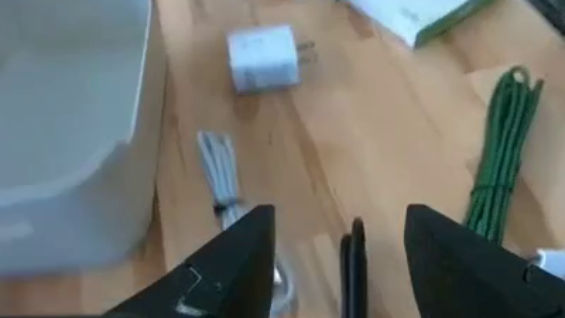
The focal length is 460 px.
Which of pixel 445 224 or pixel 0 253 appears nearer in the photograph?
pixel 445 224

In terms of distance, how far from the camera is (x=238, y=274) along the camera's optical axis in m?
0.072

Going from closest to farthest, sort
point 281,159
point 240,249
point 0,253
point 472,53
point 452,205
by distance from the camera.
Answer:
1. point 240,249
2. point 0,253
3. point 452,205
4. point 281,159
5. point 472,53

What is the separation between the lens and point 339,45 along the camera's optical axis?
1.143ft

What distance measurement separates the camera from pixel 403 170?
0.906 feet

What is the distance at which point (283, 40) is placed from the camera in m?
0.310

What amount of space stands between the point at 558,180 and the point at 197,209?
216 mm

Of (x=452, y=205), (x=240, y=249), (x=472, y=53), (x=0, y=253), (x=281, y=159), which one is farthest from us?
(x=472, y=53)

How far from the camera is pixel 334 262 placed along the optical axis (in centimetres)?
24.4

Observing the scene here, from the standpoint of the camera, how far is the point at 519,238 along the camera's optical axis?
24.4 cm

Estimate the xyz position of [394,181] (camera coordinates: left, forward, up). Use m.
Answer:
(-0.067, 0.272, -0.013)

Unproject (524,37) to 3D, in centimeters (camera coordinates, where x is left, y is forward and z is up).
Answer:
(-18.9, 34.3, 9.5)

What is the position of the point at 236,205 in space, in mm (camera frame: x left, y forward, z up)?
(25, 253, -25)

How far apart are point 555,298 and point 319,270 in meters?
0.186

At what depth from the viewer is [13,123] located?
0.315 metres

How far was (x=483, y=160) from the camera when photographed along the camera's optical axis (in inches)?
10.60

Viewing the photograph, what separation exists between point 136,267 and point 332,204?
0.112 m

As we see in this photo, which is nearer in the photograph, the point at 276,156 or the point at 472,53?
the point at 276,156

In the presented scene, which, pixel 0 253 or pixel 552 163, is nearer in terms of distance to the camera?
pixel 0 253

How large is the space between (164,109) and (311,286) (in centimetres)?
16.0

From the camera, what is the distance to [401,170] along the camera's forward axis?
0.276 metres

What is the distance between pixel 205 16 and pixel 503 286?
1.167 feet

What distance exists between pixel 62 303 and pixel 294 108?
177mm
